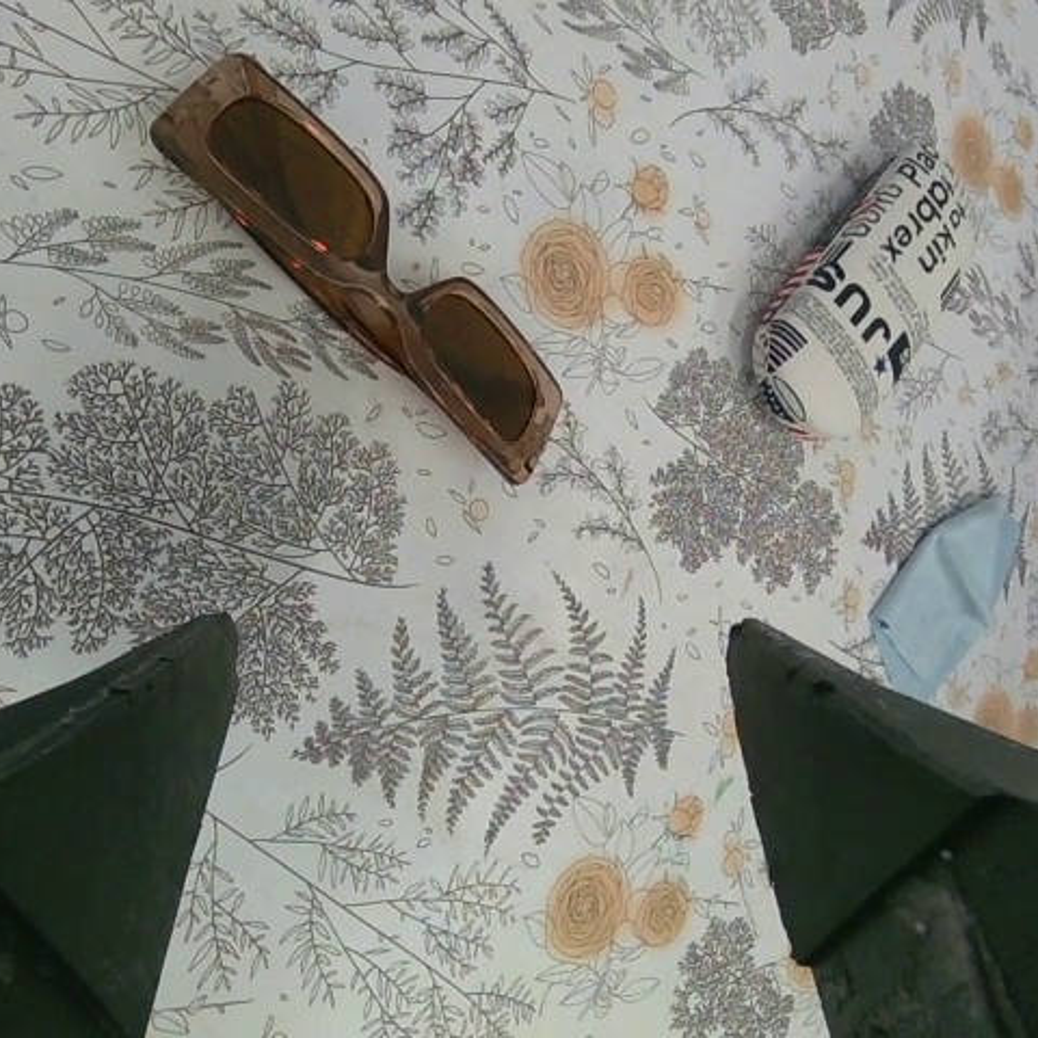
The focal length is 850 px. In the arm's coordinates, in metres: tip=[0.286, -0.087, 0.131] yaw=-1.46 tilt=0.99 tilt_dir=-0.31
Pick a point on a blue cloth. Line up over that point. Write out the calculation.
Blue cloth: pixel (933, 610)
Spot straight below the gripper: (265, 590)
Error right in the picture ≈ 0.344 m
Error up in the picture ≈ -0.020 m
Picture right, in the arm's axes = (cos(yaw), sin(yaw)) = (cos(-1.46), sin(-1.46)) = (0.111, -0.994)
Picture up, in the arm's axes = (-sin(yaw), cos(yaw)) = (0.994, 0.111)
Move = error right · picture right + error up · picture up = 0.344 · (0.111, -0.994) + (-0.020) · (0.994, 0.111) = (0.018, -0.344) m
Target = tip + move = (0.286, -0.087) + (0.018, -0.344) = (0.304, -0.431) m
Length of the move = √(0.018² + (-0.344)²) = 0.344 m
Lined up before the move (within 0.02 m)? 0.344 ≥ 0.02, so no
